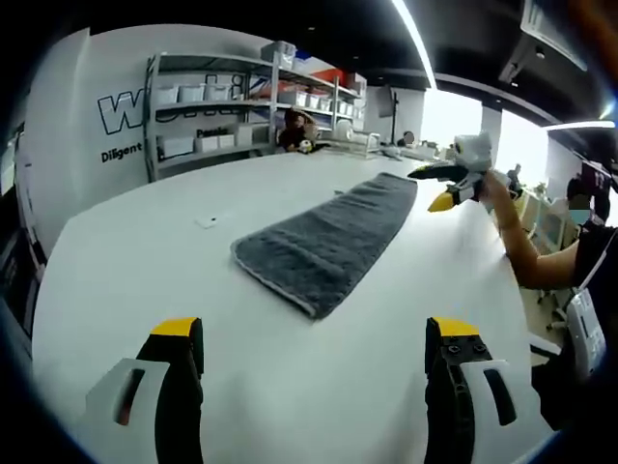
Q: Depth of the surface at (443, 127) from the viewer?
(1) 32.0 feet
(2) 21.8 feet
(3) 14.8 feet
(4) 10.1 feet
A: (3)
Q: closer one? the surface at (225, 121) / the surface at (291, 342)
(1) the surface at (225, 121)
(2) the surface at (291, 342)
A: (2)
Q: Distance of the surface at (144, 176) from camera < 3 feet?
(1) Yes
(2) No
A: (2)
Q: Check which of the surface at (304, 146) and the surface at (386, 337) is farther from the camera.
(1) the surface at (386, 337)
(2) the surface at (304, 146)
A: (2)
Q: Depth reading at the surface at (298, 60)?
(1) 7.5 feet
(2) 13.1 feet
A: (1)
